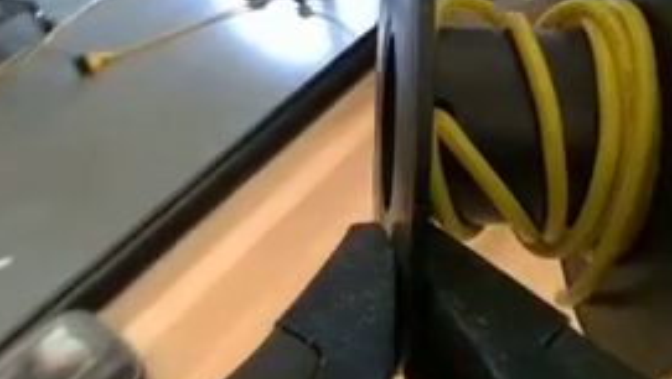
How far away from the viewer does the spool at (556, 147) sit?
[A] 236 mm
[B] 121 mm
B

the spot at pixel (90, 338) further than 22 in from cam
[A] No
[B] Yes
A

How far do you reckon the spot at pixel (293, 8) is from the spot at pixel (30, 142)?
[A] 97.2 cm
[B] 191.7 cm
A

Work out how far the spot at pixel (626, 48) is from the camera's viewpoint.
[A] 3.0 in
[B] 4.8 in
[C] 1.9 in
B

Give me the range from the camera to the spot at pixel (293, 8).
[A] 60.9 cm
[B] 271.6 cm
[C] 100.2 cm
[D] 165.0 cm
B

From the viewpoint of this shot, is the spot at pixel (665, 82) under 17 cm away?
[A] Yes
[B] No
A

